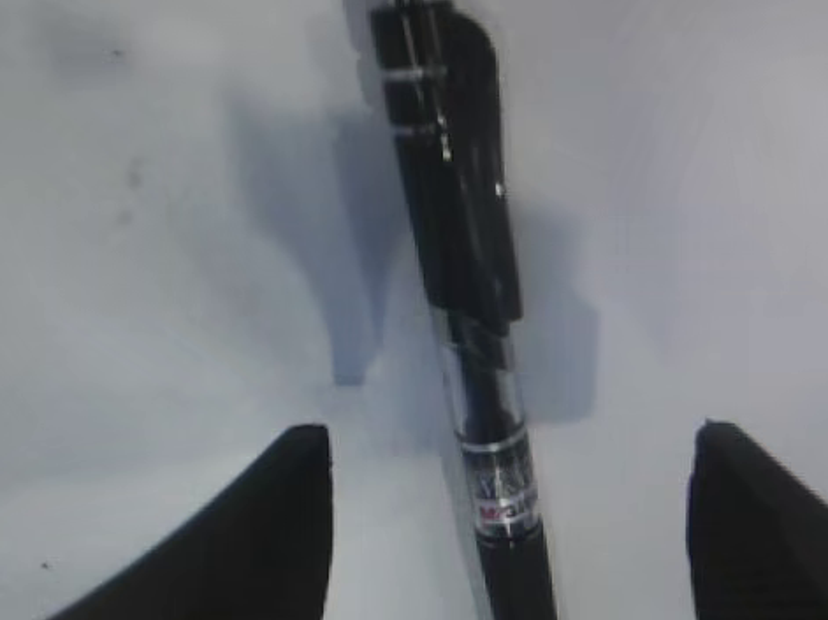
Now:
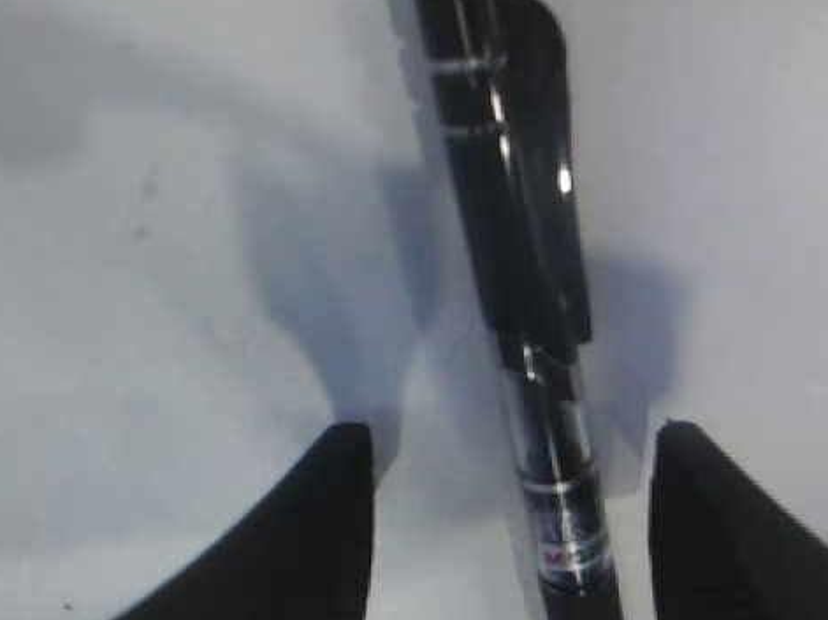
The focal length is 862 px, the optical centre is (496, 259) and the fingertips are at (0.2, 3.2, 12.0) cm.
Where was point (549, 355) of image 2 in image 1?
[484, 328]
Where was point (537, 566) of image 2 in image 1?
[472, 520]
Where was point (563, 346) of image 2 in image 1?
[496, 322]
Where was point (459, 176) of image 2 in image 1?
[406, 171]
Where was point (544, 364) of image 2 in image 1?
[479, 336]
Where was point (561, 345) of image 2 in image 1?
[495, 321]
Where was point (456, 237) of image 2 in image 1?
[404, 227]
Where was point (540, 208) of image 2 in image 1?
[476, 200]
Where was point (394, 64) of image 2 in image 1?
[352, 72]
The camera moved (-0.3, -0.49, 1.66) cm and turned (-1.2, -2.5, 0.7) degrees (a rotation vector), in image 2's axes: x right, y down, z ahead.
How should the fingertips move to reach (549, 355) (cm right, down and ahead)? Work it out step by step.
In image 1: (484, 328)
Lens distortion: small
Corrected for the turn = (484, 328) rotated by (1.2, 2.5, -0.7) degrees = (522, 310)
Shift in y = 310 - 355 = -45 px
Pixels from centre = 310 - 259 = 51 px
Depth = (focal length * move down - pixels from centre * move ahead) / shift = (862 * (-0.49) - 51 * 1.66) / (-45) = (-422.38 - 84.66) / (-45) = -507.04 / (-45) = 11.3 cm
Right of the camera = (x - centre x) * depth / focal length = (549 - 496) * 11.3 / 862 = 0.7 cm
Down from the camera = (y - centre y) * depth / focal length = (355 - 259) * 11.3 / 862 = 1.3 cm
Offset = (right, down, depth) - fingertips = (0.7, 1.3, 11.3) - (0.2, 3.2, 12.0) = (0.5, -1.9, -0.7) cm
Between the fingers? no
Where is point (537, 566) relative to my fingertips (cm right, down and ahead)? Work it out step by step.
In image 1: (472, 520)
Lens distortion: small
Corrected for the turn = (472, 520) rotated by (1.2, 2.5, -0.7) degrees = (513, 500)
Shift in y = 500 - 566 = -66 px
Pixels from centre = 500 - 259 = 241 px
Depth = (focal length * move down - pixels from centre * move ahead) / shift = (862 * (-0.49) - 241 * 1.66) / (-66) = (-422.38 - 400.06) / (-66) = -822.44 / (-66) = 12.5 cm
Right of the camera = (x - centre x) * depth / focal length = (537 - 496) * 12.5 / 862 = 0.6 cm
Down from the camera = (y - centre y) * depth / focal length = (566 - 259) * 12.5 / 862 = 4.5 cm
Offset = (right, down, depth) - fingertips = (0.6, 4.5, 12.5) - (0.2, 3.2, 12.0) = (0.4, 1.3, 0.5) cm
Between the fingers? maybe
